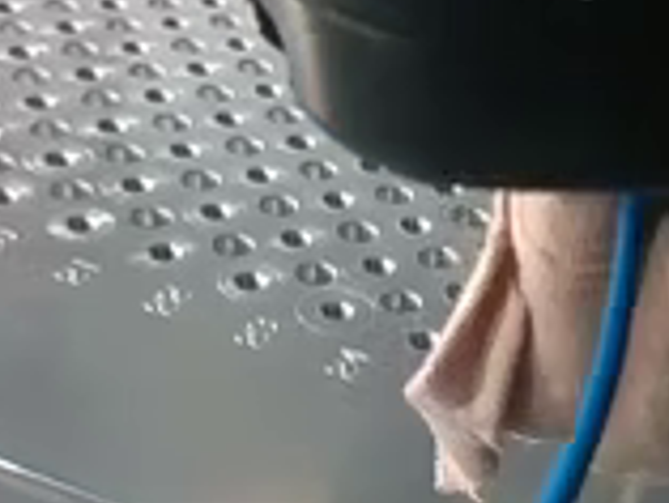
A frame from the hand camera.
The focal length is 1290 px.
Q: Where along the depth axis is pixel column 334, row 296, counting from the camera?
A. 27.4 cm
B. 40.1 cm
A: A
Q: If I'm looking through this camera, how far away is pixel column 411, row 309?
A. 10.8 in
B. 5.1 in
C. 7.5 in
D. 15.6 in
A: A
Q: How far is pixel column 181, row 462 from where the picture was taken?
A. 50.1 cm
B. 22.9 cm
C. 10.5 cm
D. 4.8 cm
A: B
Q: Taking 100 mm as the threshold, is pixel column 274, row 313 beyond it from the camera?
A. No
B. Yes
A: B
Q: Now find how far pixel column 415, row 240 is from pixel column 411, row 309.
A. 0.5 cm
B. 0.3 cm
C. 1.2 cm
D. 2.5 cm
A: D
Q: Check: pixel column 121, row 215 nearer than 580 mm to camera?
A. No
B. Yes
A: B
